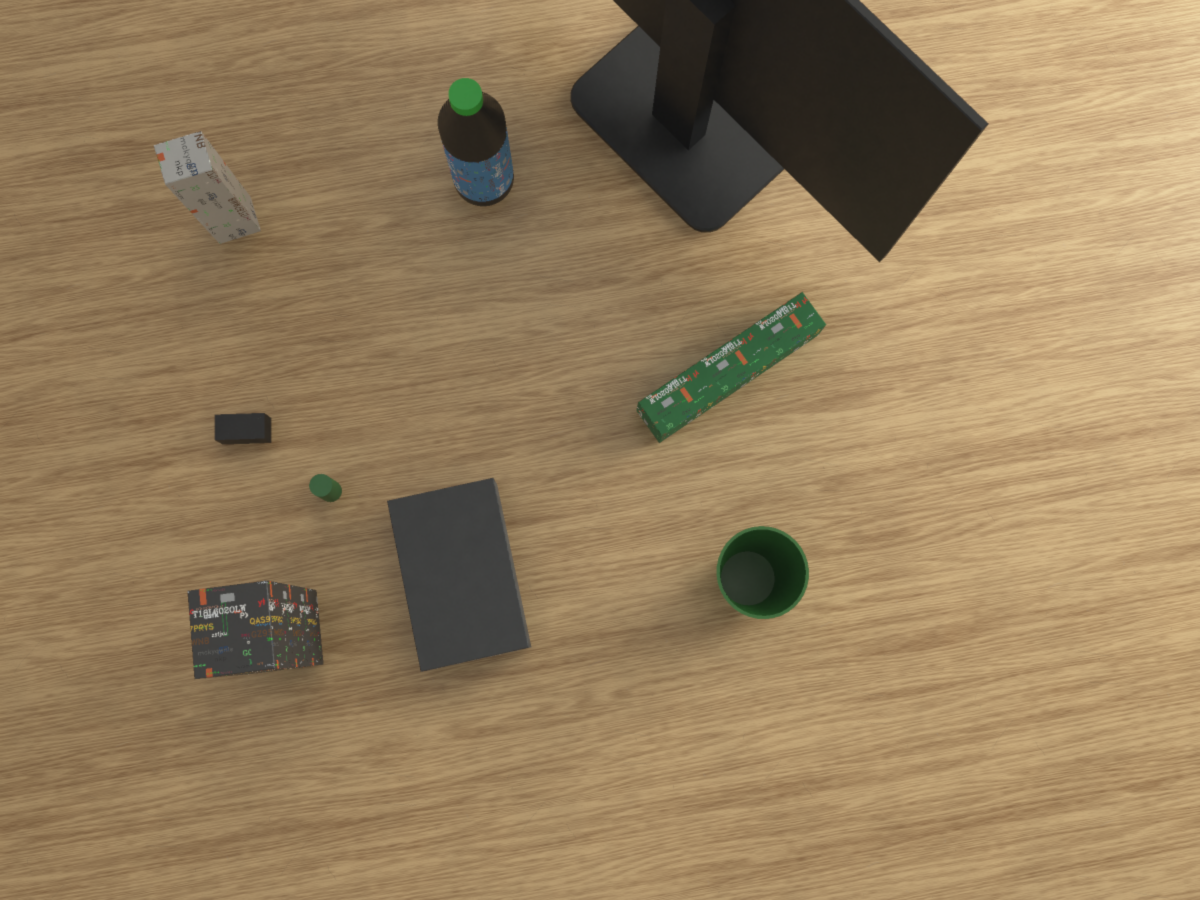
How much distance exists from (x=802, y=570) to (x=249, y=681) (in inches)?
21.64

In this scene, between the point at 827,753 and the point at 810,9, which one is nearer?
the point at 810,9

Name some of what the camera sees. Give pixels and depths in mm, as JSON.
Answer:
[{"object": "bottle", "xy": [476, 144], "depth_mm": 1159}]

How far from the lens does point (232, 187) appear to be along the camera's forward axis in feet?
3.969

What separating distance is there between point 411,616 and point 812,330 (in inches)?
18.97

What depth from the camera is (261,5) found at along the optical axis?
1.339 meters

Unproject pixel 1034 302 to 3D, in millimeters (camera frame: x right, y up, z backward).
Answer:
(451, 153, -1299)

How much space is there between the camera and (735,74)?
1.149m

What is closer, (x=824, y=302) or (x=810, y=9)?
(x=810, y=9)

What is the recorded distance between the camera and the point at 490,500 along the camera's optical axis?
120.6 cm

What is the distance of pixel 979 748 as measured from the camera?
4.032 feet

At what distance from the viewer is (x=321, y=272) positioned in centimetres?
129.5

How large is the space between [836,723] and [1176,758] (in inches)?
13.21

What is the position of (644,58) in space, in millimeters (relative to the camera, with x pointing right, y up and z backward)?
(47, 414, -1324)

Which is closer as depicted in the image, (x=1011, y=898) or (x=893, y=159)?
(x=893, y=159)

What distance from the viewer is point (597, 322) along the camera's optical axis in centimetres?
129.0

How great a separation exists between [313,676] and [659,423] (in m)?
0.422

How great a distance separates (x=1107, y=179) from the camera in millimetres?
1320
